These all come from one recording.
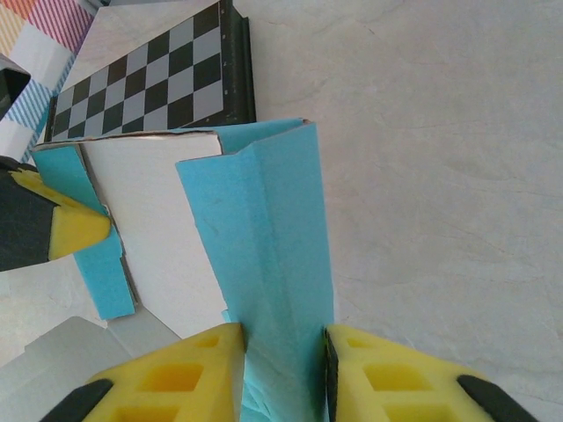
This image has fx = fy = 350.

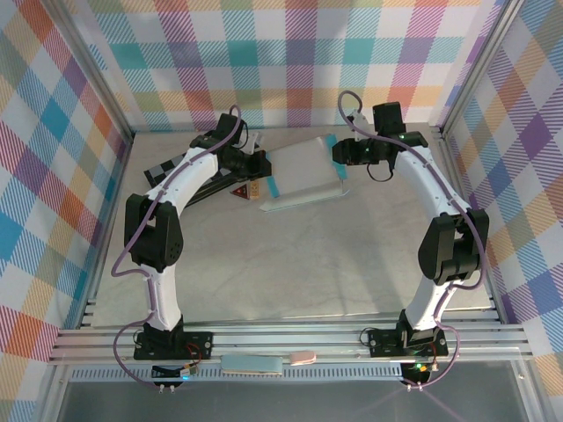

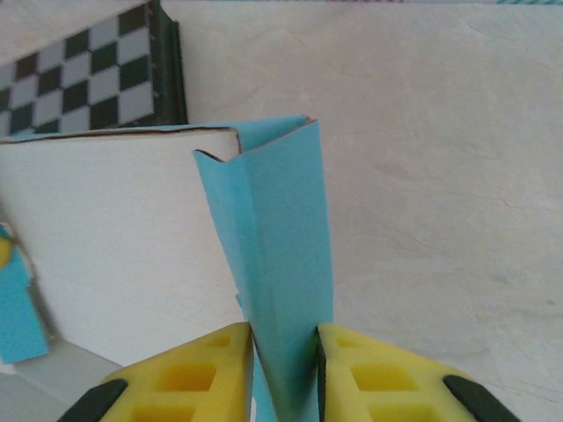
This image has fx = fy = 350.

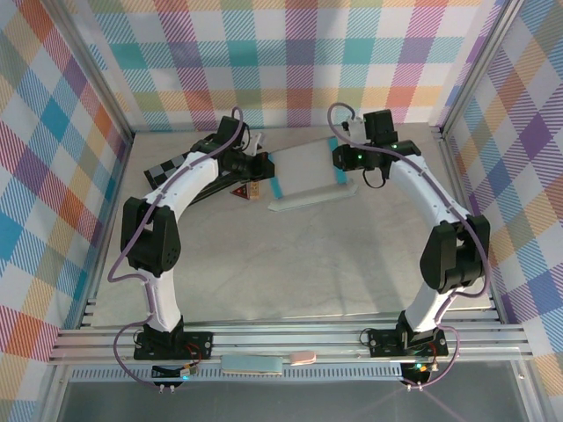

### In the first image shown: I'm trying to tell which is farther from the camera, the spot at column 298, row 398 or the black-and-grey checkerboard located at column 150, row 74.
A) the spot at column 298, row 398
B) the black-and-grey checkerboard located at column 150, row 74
B

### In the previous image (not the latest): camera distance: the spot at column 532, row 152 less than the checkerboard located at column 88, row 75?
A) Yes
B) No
A

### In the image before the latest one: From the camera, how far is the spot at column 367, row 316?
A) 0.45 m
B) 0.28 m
B

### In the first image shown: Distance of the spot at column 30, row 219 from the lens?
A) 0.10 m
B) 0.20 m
B

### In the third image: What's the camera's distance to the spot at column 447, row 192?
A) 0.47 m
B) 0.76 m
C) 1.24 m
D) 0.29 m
D

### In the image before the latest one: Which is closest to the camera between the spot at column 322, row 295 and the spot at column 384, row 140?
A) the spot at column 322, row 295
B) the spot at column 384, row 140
A

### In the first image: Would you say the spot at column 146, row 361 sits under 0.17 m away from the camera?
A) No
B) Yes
B

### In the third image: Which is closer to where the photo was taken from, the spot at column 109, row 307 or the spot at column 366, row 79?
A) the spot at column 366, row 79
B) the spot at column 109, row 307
B

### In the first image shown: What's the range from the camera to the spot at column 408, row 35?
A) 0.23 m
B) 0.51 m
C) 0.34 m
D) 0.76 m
C

